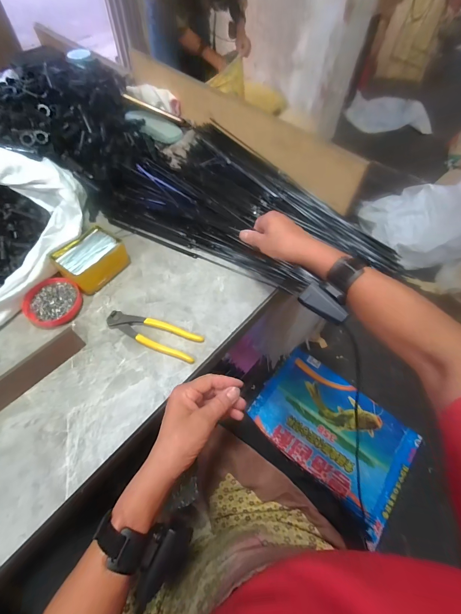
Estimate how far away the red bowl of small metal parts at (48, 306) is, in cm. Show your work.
Edges: (22, 303), (83, 303)
Physical span ≈ 10.7 cm
Span in the image = 83 - 22 = 61 px
Focal length ≈ 290 px
Depth = focal length · physical span / span in the image = 290 · 10.7 / 61 = 50.9 cm
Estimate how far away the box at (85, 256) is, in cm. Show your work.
Edges: (69, 279), (118, 238)
Physical span ≈ 11.9 cm
Span in the image = √((118 - 69)² + (279 - 238)²) = 64 px
Depth = focal length · physical span / span in the image = 290 · 11.9 / 64 = 53.9 cm
